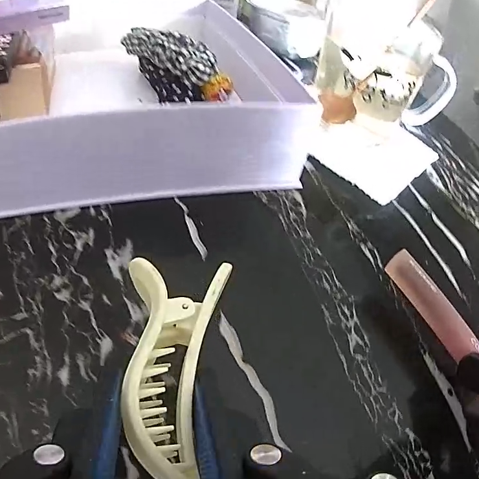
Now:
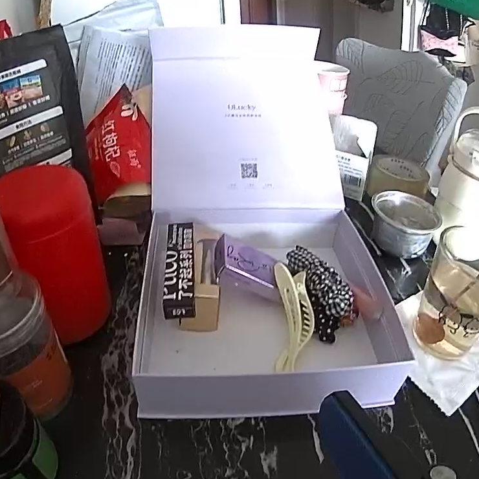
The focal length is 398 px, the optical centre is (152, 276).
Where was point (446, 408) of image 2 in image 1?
[377, 196]
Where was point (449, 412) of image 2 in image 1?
[382, 201]
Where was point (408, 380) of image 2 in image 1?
[313, 159]
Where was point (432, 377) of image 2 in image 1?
[348, 161]
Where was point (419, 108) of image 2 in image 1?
out of view
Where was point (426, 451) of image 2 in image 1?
[361, 246]
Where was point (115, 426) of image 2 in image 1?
out of view
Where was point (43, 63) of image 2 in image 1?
out of view
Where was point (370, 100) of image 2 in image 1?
out of view
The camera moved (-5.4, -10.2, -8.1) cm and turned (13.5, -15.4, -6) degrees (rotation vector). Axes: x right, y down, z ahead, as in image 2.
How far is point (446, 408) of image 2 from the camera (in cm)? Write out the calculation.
Same point in image 1: (377, 196)
Lens distortion: too large to triangulate
Estimated depth ≈ 26.7 cm
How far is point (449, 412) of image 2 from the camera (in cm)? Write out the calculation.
Same point in image 1: (382, 201)
Lens distortion: too large to triangulate
Estimated depth ≈ 26.3 cm
